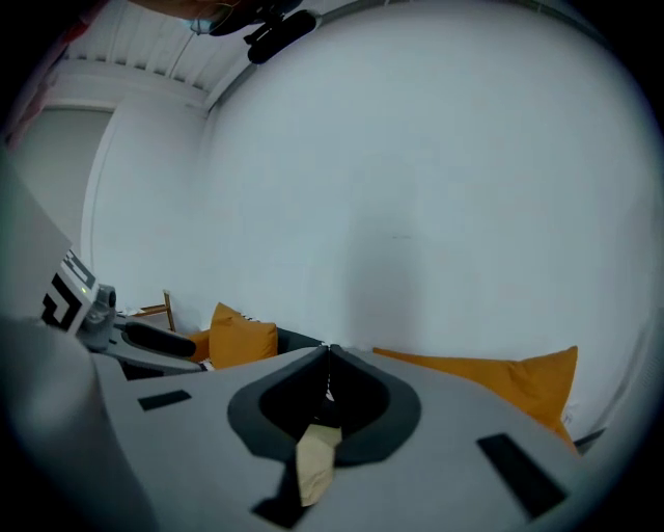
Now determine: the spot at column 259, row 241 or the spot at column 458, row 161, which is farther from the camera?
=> The spot at column 259, row 241.
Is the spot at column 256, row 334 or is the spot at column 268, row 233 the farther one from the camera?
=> The spot at column 268, row 233.
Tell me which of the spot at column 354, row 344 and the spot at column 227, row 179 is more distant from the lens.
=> The spot at column 227, row 179.
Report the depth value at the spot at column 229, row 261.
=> 33 inches.
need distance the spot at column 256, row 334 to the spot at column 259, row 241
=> 17 inches.
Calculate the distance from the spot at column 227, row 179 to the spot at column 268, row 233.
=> 26 inches.
